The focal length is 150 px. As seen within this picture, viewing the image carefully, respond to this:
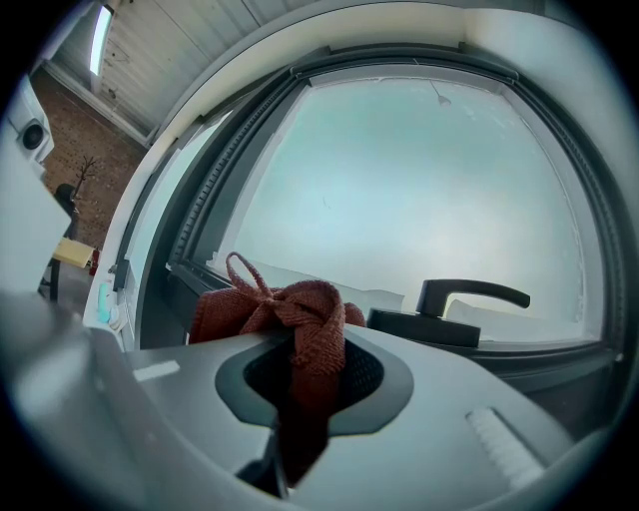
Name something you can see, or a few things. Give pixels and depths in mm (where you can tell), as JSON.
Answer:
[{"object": "black window handle", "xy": [466, 286]}, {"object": "cloth", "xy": [290, 313], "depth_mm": 84}]

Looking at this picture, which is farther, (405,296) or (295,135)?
(295,135)

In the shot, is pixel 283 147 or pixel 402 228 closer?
pixel 402 228

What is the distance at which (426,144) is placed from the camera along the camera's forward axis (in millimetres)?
208

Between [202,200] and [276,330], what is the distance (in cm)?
31.0

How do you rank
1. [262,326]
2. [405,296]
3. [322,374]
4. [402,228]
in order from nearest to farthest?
[322,374] → [262,326] → [405,296] → [402,228]

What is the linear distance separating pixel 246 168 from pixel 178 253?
244mm

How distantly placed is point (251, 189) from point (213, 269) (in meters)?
0.20

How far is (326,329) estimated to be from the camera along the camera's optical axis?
75mm

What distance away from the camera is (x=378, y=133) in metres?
0.25

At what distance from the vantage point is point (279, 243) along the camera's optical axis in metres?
0.25

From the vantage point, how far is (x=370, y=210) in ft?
0.68

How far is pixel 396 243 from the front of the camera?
18.2cm

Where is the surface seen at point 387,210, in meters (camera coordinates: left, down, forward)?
(-0.098, -0.056, 0.199)

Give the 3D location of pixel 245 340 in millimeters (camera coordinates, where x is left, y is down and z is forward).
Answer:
(41, 51, 72)

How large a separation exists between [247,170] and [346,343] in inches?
15.85

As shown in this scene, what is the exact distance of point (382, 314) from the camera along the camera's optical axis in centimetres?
13.4

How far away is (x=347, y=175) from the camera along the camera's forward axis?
24.1cm
